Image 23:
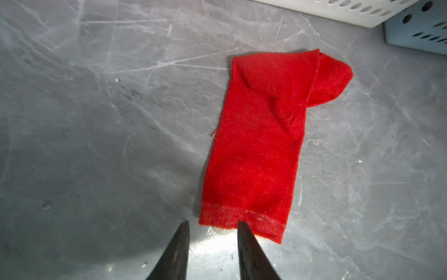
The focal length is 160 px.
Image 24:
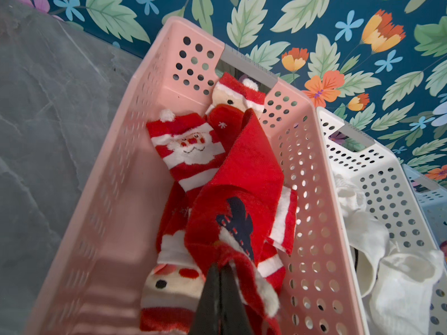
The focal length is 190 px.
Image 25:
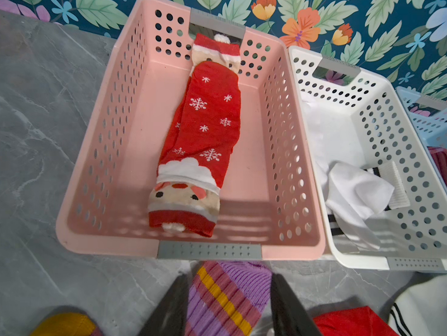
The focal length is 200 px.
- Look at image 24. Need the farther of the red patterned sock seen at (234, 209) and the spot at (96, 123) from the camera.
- the spot at (96, 123)
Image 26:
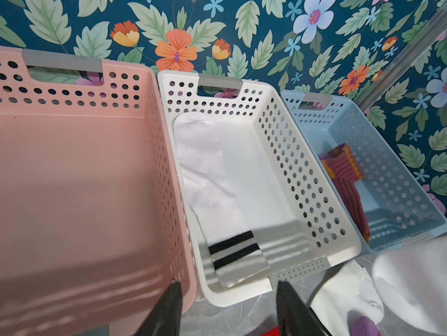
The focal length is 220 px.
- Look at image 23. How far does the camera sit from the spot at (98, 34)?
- ~12 centimetres
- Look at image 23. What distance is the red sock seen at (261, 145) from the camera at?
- ~14 centimetres
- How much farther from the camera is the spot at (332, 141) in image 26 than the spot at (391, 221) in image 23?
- 33 centimetres
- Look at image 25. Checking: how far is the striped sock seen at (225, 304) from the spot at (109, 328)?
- ~11 centimetres
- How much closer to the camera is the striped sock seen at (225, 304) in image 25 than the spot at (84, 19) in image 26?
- 9 centimetres
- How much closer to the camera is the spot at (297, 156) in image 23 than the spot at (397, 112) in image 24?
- 21 centimetres
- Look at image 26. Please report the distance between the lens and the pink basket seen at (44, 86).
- ~29 centimetres
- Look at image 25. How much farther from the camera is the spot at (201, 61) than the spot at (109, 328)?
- ~13 centimetres
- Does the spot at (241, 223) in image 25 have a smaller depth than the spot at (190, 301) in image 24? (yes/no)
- no
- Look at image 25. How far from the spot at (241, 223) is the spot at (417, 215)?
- ~26 centimetres
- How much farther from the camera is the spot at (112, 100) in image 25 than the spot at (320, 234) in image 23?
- 5 centimetres
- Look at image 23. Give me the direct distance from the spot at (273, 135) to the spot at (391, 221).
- ~18 centimetres
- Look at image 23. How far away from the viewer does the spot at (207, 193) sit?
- ~13 centimetres
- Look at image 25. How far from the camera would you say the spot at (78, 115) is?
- ~26 centimetres
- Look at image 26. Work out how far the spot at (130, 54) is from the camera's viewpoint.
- ~35 centimetres
